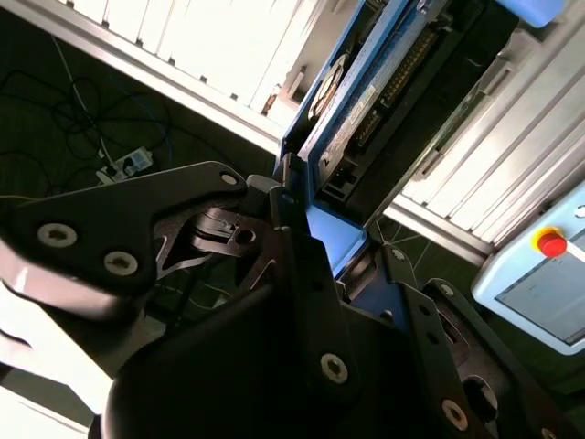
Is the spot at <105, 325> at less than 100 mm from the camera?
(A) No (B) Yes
B
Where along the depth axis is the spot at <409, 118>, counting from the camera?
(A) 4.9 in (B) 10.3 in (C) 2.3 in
A
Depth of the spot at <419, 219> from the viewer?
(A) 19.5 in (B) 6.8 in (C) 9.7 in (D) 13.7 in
A
